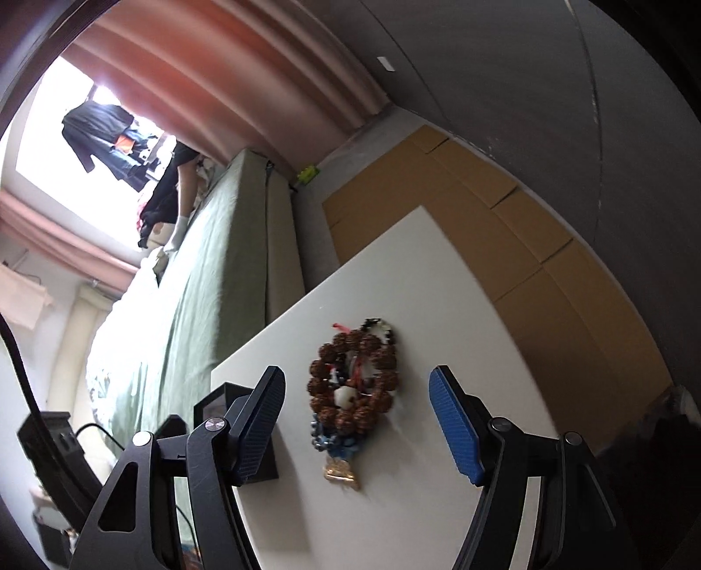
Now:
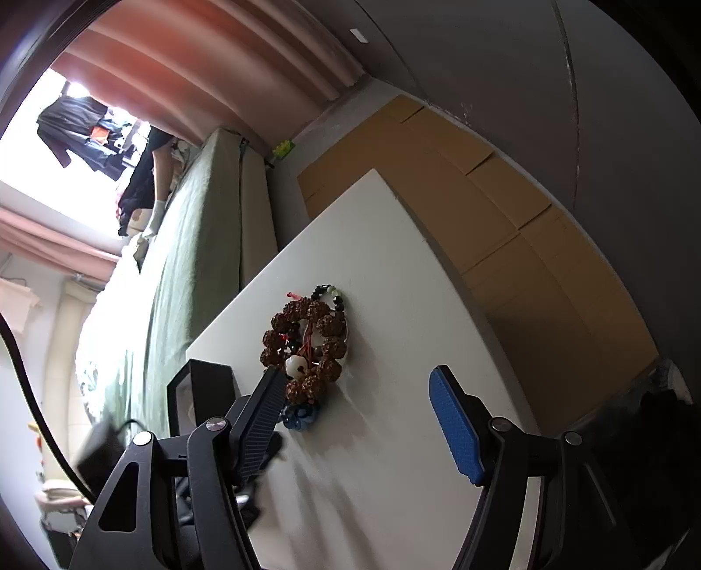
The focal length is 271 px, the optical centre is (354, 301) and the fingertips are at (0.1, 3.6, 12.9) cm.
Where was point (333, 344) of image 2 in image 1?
[388, 377]
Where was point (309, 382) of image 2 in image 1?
[362, 413]
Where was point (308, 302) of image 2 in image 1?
[360, 335]
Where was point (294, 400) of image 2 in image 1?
[344, 429]
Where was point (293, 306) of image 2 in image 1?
[343, 337]
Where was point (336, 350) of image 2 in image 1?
[390, 383]
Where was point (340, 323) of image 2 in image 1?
[391, 356]
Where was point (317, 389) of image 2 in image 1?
[370, 419]
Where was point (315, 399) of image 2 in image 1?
[365, 429]
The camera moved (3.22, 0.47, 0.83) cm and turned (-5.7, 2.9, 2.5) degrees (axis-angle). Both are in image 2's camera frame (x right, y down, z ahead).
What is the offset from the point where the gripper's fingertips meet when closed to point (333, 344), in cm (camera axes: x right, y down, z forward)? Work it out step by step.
In image 1: (388, 377)
Lens distortion: small
Corrected for the turn = (388, 377) rotated by (5.7, -2.9, -2.5) degrees = (376, 347)
Disparity in x = 376 - 333 = 43 px
Pixels from centre = 376 - 354 = 22 px
Depth = (focal length * move right - pixels from centre * move ahead) / disparity = (271 * 3.22 - 22 * 0.83) / 43 = (872.62 - 18.26) / 43 = 854.36 / 43 = 19.9 cm
Right of the camera = (x - centre x) * depth / focal length = (333 - 354) * 19.9 / 271 = -1.5 cm
Down from the camera = (y - centre y) * depth / focal length = (344 - 301) * 19.9 / 271 = 3.2 cm
From the fingertips = (right, down, depth) - fingertips = (-1.5, 3.2, 19.9) - (0.1, 3.6, 12.9) = (-1.6, -0.4, 7.0) cm
If I closed now, would that point be between the fingertips? no
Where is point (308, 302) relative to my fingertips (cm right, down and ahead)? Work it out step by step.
In image 1: (360, 335)
Lens distortion: small
Corrected for the turn = (360, 335) rotated by (5.7, -2.9, -2.5) degrees = (347, 308)
Disparity in x = 347 - 308 = 39 px
Pixels from centre = 347 - 354 = -7 px
Depth = (focal length * move right - pixels from centre * move ahead) / disparity = (271 * 3.22 - (-7) * 0.83) / 39 = (872.62 - (-5.81)) / 39 = 878.43 / 39 = 22.5 cm
Right of the camera = (x - centre x) * depth / focal length = (308 - 354) * 22.5 / 271 = -3.8 cm
Down from the camera = (y - centre y) * depth / focal length = (302 - 301) * 22.5 / 271 = 0.1 cm
From the fingertips = (right, down, depth) - fingertips = (-3.8, 0.1, 22.5) - (0.1, 3.6, 12.9) = (-3.9, -3.5, 9.6) cm
If I closed now, would that point be between the fingertips? no
